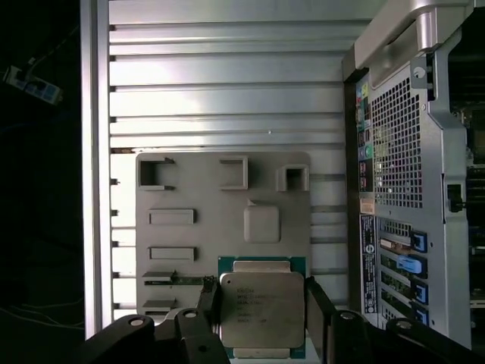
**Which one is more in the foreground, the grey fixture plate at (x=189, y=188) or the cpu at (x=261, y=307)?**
the cpu

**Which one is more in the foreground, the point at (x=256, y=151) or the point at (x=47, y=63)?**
the point at (x=256, y=151)

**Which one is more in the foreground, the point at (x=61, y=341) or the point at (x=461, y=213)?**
the point at (x=461, y=213)

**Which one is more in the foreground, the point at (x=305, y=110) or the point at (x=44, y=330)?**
the point at (x=305, y=110)

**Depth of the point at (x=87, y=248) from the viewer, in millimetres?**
roughly 380 mm

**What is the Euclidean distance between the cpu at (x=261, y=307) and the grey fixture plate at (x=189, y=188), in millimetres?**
roughly 245 mm

